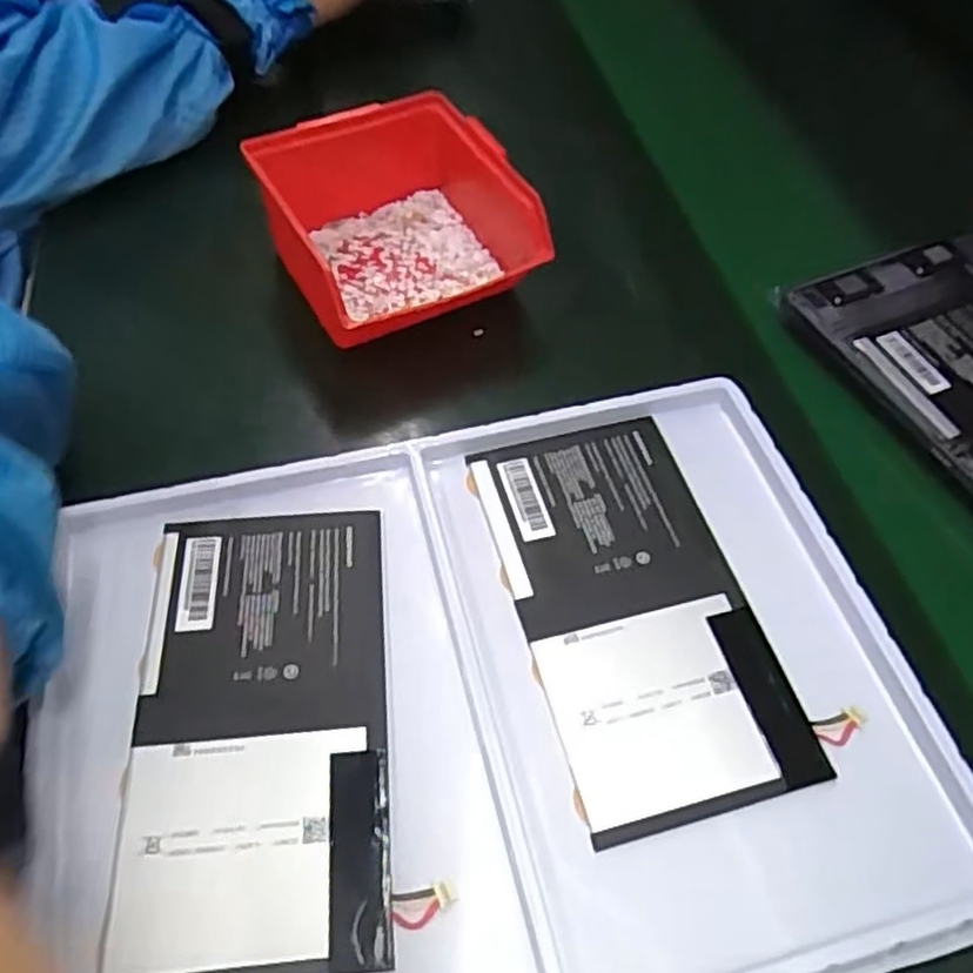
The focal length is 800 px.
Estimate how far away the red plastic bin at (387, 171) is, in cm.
44.8
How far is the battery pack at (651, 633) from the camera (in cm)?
33.0
